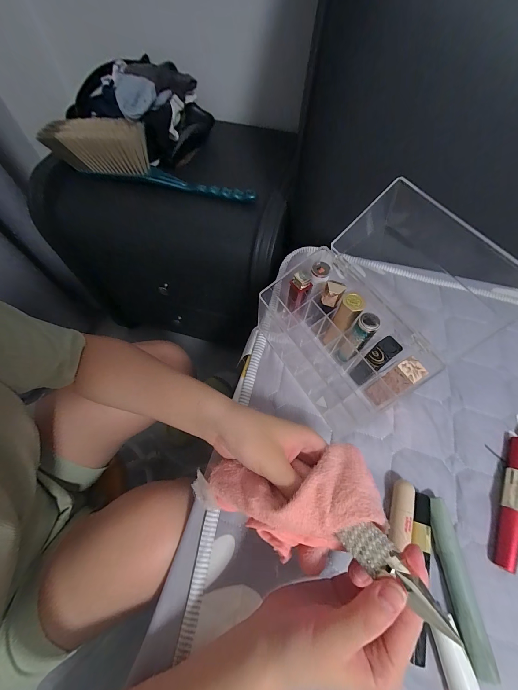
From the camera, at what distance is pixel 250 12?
0.376 meters

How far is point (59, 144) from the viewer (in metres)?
0.498

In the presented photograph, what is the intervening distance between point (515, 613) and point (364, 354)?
0.865ft

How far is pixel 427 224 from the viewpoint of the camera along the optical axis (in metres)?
0.420

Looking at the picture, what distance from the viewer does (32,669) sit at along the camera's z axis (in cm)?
32.3

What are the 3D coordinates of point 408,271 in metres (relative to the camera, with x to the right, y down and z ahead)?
(0.235, -0.116, 0.426)

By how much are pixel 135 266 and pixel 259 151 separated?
1.416ft

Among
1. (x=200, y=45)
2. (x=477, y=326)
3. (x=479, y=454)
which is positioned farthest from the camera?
(x=200, y=45)

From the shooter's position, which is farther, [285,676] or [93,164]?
[93,164]

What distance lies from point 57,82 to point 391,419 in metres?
1.157

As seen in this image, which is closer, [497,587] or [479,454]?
[497,587]

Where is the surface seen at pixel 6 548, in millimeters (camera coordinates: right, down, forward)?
(-245, 198, 262)

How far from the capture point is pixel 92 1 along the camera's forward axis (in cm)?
56.6

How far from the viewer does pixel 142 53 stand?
598mm

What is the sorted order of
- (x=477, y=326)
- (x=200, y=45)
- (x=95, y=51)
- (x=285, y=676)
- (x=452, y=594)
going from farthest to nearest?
(x=95, y=51), (x=200, y=45), (x=477, y=326), (x=452, y=594), (x=285, y=676)

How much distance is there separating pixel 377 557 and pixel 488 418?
0.259 metres

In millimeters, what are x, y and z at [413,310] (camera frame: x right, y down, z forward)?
(219, -48, 382)

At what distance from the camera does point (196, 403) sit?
239mm

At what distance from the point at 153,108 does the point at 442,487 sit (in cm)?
72.0

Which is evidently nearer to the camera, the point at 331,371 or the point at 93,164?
the point at 331,371

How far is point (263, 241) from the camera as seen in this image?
53.9 cm

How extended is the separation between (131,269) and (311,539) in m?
0.649

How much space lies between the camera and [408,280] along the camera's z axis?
417 mm
